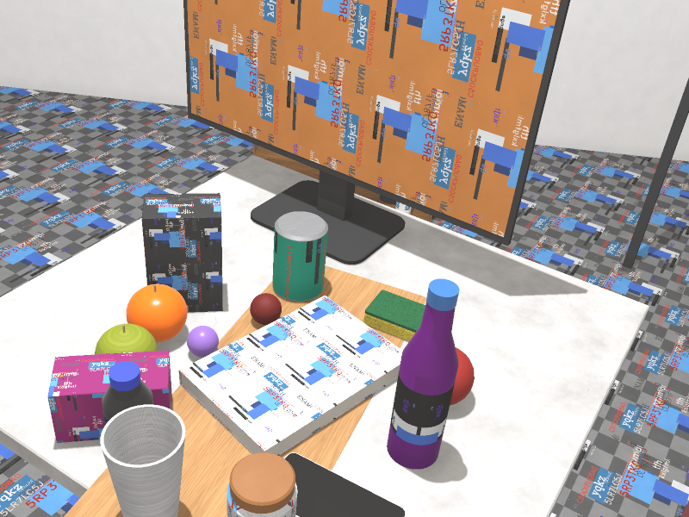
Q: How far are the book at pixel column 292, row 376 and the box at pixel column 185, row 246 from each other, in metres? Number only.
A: 0.220
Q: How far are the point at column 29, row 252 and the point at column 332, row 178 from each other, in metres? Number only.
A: 1.469
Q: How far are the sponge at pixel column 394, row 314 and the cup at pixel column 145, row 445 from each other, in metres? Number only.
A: 0.396
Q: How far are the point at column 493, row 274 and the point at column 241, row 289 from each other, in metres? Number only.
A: 0.388
